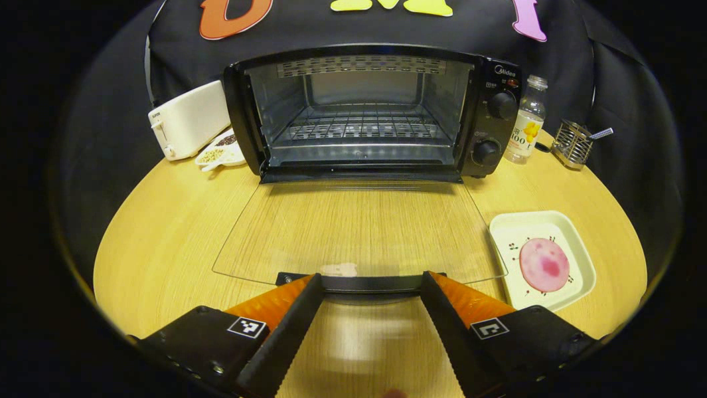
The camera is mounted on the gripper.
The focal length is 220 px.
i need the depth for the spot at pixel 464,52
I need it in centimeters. 14.2 centimeters
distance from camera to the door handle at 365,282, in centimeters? 16.0 centimeters
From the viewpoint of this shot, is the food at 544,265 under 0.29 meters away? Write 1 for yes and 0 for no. 1
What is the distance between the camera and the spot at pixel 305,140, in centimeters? 29.5 centimeters
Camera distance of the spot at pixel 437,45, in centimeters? 38.9 centimeters
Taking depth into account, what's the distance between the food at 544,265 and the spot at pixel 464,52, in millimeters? 275 millimeters
